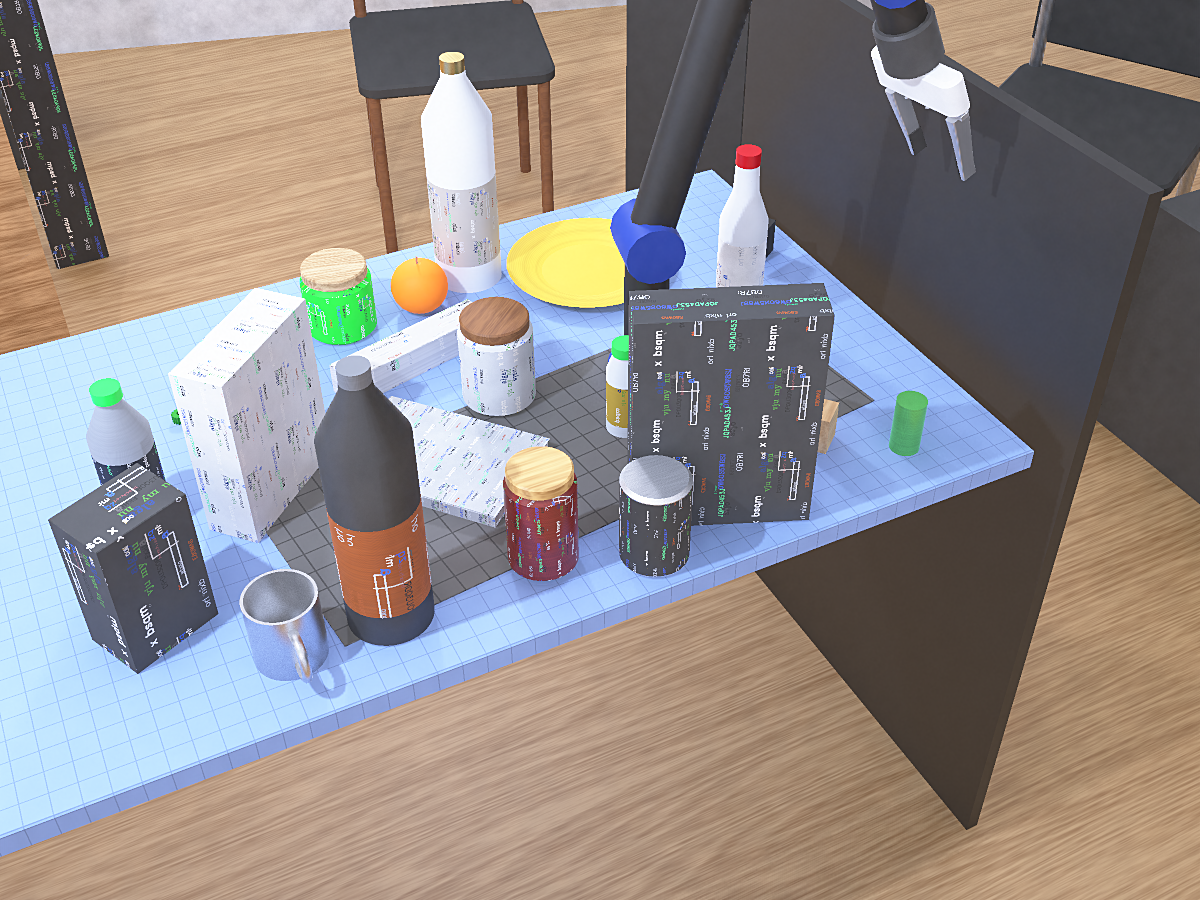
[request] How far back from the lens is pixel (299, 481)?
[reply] approximately 1.51 m
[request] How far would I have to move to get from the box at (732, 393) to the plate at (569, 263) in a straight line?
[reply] approximately 0.57 m
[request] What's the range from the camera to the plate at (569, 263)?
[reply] approximately 1.86 m
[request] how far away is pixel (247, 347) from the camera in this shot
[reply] approximately 1.37 m
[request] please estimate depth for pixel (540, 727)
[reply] approximately 2.24 m
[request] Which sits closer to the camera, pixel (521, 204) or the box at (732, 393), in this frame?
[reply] the box at (732, 393)
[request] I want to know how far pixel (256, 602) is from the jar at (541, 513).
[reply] approximately 0.29 m
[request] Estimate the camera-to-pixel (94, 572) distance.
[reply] approximately 1.25 m
